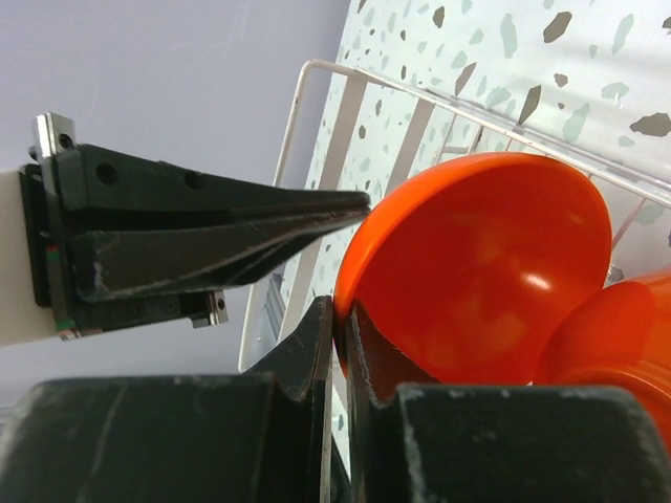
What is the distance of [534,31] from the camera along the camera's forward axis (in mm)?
259

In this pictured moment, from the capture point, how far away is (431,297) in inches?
6.97

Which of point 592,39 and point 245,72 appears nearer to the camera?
point 592,39

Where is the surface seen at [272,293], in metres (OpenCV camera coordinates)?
(-0.131, 0.066, 0.753)

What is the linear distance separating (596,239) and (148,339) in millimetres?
748

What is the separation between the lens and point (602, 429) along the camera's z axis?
0.031 metres

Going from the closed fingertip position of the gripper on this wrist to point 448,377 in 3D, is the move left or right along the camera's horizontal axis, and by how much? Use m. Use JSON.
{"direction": "right", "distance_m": 0.046}

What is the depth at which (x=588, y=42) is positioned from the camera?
0.226 m

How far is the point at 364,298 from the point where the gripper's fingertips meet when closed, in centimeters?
1.2

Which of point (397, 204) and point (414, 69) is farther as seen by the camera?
point (414, 69)

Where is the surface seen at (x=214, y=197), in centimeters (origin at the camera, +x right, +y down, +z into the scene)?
(-5.1, -2.4, 16.3)

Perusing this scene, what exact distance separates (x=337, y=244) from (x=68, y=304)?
0.398m

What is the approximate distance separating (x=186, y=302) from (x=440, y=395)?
0.580 ft

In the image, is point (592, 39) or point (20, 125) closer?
point (592, 39)

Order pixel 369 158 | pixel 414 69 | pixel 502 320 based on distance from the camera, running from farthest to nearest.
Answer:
pixel 369 158, pixel 414 69, pixel 502 320

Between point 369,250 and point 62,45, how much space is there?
0.535 metres

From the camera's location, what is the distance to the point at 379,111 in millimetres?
434

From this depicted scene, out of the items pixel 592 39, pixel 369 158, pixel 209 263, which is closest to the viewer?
pixel 209 263

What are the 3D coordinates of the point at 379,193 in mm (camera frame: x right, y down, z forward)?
(36, -67, 427)

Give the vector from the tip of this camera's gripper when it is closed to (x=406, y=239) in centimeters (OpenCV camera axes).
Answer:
(2.6, -2.5, 1.1)

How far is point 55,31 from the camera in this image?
1.505ft

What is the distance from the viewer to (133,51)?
49.3 cm

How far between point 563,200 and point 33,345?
2.616 ft

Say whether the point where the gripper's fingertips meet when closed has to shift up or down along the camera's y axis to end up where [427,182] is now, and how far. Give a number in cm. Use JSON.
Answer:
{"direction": "up", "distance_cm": 4.1}

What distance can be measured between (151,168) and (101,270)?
42 mm

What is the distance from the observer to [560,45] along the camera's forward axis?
242 mm

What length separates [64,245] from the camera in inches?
5.07
